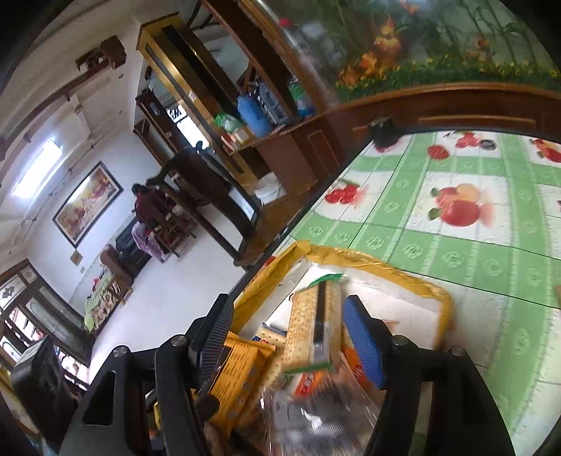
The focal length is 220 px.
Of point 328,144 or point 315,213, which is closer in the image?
point 315,213

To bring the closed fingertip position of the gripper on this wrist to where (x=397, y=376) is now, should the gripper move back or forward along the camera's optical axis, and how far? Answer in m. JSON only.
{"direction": "back", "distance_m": 0.076}

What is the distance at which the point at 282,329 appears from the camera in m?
0.228

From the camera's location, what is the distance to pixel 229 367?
16.2 centimetres

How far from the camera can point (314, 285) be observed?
20.7 centimetres

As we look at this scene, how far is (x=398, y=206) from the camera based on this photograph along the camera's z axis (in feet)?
0.881

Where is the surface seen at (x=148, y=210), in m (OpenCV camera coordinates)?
(-1.917, -0.439, 2.555)

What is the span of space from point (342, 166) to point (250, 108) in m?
1.286

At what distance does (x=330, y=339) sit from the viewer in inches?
5.98

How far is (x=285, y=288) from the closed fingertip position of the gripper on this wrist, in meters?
0.129

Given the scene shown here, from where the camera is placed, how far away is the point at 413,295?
159mm

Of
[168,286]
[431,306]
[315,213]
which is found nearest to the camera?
[431,306]

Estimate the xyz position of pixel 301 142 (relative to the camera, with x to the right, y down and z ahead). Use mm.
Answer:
(97, -634, 1273)

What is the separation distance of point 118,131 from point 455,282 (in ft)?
17.975

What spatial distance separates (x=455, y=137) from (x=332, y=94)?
103.3 centimetres

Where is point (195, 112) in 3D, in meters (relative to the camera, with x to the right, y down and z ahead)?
(-0.898, -1.278, 1.713)

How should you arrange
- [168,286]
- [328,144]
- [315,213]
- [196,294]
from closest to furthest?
[315,213], [328,144], [196,294], [168,286]

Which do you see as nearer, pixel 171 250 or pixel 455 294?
pixel 455 294

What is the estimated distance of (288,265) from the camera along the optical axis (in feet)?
0.829

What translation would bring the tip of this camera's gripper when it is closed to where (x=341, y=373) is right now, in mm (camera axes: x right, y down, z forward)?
(38, 55, -3)

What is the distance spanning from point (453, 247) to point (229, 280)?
1.767m

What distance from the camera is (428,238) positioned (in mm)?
207

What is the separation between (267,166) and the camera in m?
2.049

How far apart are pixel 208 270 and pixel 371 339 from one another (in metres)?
2.219

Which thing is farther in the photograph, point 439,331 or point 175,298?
point 175,298

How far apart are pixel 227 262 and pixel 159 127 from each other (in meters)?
2.708

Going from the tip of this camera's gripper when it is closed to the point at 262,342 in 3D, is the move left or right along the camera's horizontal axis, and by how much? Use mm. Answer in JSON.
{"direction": "left", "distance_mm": 25}
